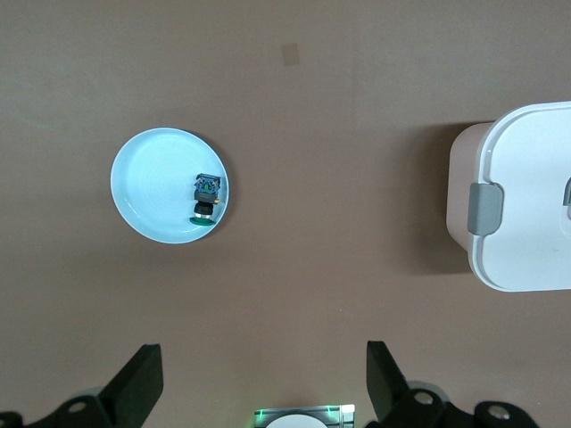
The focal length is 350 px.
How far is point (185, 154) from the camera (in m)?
0.54
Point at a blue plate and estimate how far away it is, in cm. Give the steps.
Position in the image: (157, 165)
Edges: (111, 186), (227, 186)
Apparent size = 227 - 111 = 116 px
Actual size ≈ 18.4 cm
Distance from the camera = focal length × actual size / apparent size = 350 × 18.4 / 116 = 55.5 cm
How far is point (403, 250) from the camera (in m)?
0.59
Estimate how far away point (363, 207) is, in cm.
57.2
